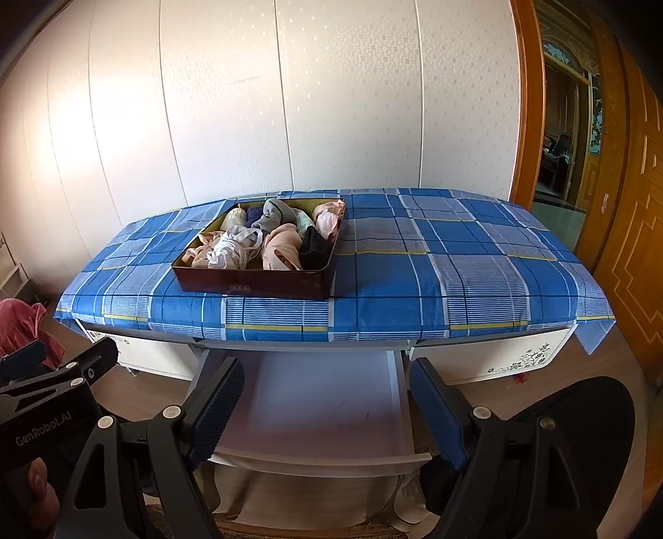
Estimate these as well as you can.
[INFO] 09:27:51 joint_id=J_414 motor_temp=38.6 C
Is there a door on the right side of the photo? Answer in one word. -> Yes
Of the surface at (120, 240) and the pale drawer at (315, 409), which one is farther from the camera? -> The surface at (120, 240)
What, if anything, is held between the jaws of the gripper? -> The gripper isn't holding anything.
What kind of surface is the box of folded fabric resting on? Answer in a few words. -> A blue checked cloth
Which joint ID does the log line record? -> The log line records the joint ID J_414.
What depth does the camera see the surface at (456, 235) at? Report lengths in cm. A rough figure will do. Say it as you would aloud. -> Forty-five centimetres
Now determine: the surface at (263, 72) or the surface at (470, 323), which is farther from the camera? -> The surface at (263, 72)
